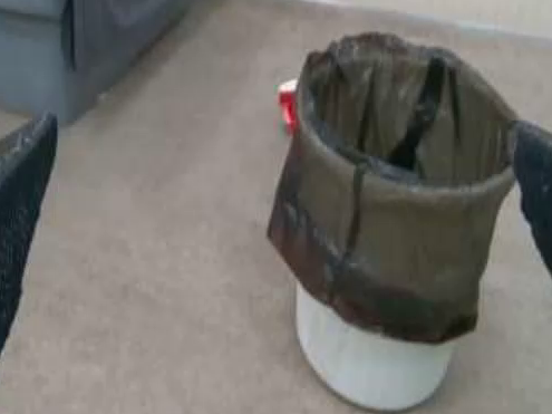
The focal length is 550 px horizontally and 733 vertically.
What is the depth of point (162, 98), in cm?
115.0
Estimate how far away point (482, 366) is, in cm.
68.5
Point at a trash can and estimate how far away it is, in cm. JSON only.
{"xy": [396, 181], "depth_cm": 50.5}
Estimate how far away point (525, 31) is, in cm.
149.3
